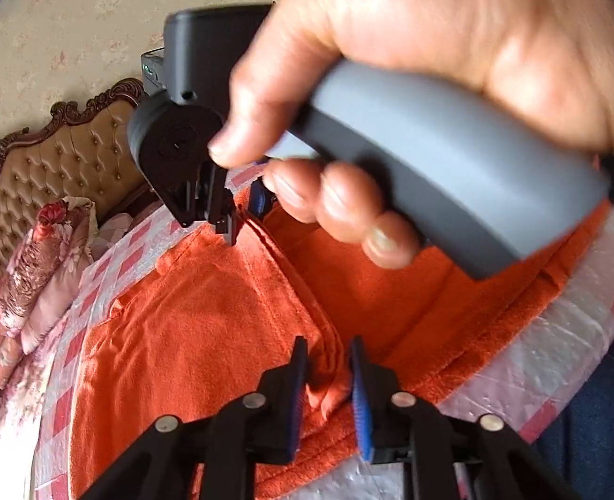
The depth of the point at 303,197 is 8.0 cm.
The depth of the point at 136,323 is 20.1 cm.
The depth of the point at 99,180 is 120.2 cm.
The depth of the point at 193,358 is 15.5 cm.
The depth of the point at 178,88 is 8.0 cm.
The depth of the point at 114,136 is 114.7 cm.
